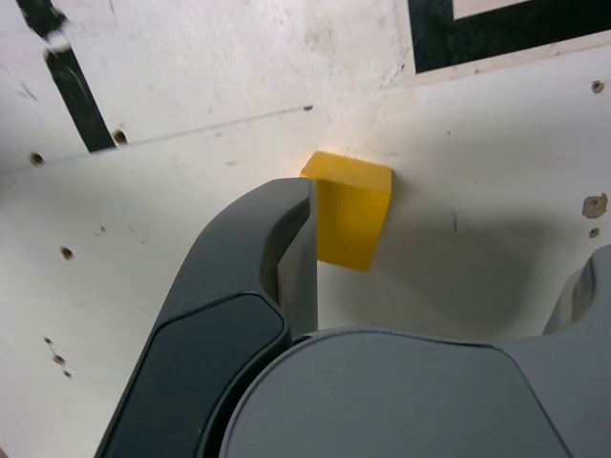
depth order the surface at (78, 378) vs the surface at (443, 215) - farther ... the surface at (78, 378)
distance camera to the surface at (50, 277) ... 10.8 inches
the surface at (412, 128) depth (from camera) ... 7.0 inches
the surface at (562, 160) distance from viewpoint ... 6.7 inches
